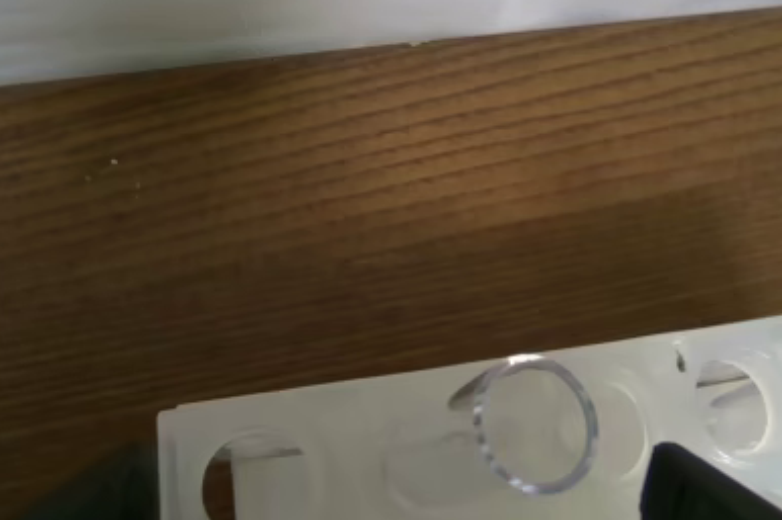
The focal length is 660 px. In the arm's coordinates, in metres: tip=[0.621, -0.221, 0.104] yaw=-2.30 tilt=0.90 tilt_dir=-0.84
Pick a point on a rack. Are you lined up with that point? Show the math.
Rack: at (369, 462)
Going straight down, the gripper lands at: (389, 489)
Gap right in the image ≈ -0.003 m
Gap up in the image ≈ 0.004 m
Image right, in the arm's axes = (cos(yaw), sin(yaw)) = (cos(-2.30), sin(-2.30)) = (-0.666, -0.746)
Image up, in the arm's axes = (-sin(yaw), cos(yaw)) = (0.746, -0.666)
Move = gap right · image right + gap up · image up = -0.003 · (-0.666, -0.746) + 0.004 · (0.746, -0.666) = (0.005, 0.000) m
New position = tip + move = (0.621, -0.221) + (0.005, 0.000) = (0.626, -0.221) m
Length of the move = √(0.005² + 0.000²) = 0.005 m
Lined up (within 0.02 m)? 0.005 < 0.02, so yes
